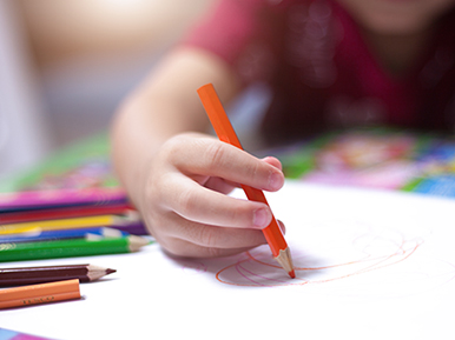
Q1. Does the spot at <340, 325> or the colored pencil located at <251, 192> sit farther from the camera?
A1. Probably the colored pencil located at <251, 192>.

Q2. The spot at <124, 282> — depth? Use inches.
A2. About 12.1 inches from the camera.

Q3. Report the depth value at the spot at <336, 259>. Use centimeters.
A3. About 31.6 centimeters.

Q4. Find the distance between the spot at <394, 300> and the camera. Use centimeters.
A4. That's 27.5 centimeters.

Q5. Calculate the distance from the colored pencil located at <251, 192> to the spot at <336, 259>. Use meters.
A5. Best guess: 0.057 meters.

